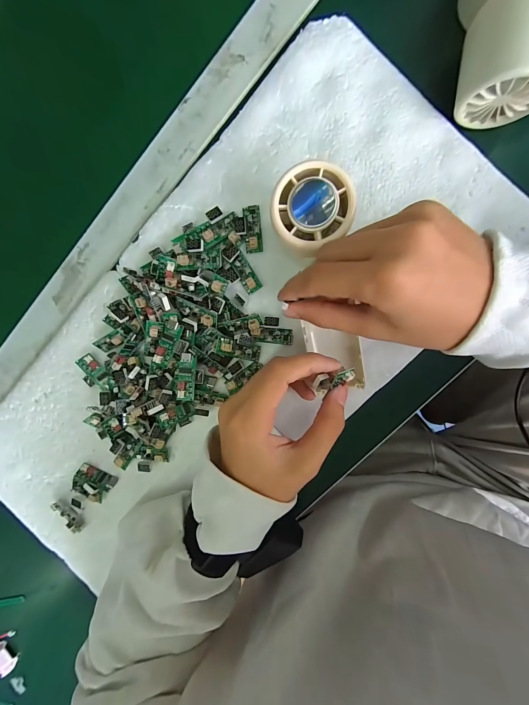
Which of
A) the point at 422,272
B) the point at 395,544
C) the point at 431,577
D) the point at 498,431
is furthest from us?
the point at 498,431

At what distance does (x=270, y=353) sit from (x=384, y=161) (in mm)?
180

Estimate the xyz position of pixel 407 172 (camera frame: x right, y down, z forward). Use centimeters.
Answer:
(11.4, -14.4, 22.1)

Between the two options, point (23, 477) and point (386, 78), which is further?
point (23, 477)

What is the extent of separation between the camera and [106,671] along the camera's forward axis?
0.22m

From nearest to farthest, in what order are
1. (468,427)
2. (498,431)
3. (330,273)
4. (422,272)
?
(422,272) → (330,273) → (498,431) → (468,427)

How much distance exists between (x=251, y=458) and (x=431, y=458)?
289 millimetres

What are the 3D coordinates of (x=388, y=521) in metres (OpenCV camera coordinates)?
(0.123, 0.168, 0.277)

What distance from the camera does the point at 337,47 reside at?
0.21m

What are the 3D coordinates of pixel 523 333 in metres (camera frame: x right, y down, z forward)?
(0.138, -0.010, 0.148)

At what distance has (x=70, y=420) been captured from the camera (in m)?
0.28

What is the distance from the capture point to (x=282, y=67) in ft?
0.73

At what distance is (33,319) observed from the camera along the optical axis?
0.924 feet

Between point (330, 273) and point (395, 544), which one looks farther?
point (395, 544)

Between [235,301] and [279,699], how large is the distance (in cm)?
27.1

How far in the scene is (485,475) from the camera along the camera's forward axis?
0.33 m

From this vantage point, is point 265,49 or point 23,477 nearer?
point 265,49

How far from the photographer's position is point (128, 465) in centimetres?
26.5

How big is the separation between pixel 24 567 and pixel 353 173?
562 millimetres

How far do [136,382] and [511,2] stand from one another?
368mm

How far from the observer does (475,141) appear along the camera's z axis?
8.56 inches

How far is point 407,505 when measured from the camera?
0.27 m
